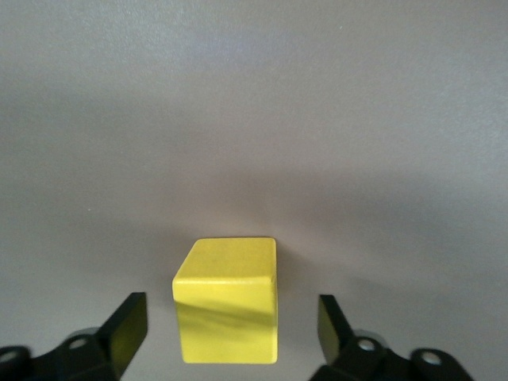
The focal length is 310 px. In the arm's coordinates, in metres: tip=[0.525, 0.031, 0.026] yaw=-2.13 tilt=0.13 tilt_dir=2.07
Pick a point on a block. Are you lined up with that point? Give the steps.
Block: pixel (230, 305)
Spot straight below the gripper: (235, 303)
Offset right in the picture ≈ 0.000 m
Offset up in the picture ≈ 0.011 m
Picture right, in the arm's axes = (cos(yaw), sin(yaw)) = (cos(-2.13), sin(-2.13)) = (-0.531, -0.848)
Picture up, in the arm's axes = (-sin(yaw), cos(yaw)) = (0.848, -0.531)
Move = offset right × picture right + offset up × picture up = 0.000 × (-0.531, -0.848) + 0.011 × (0.848, -0.531) = (0.009, -0.006) m
New position = tip + move = (0.525, 0.031) + (0.009, -0.006) = (0.534, 0.025) m
Length of the move = √(0.009² + (-0.006)²) = 0.011 m
Lined up (within 0.02 m)? 0.011 < 0.02, so yes
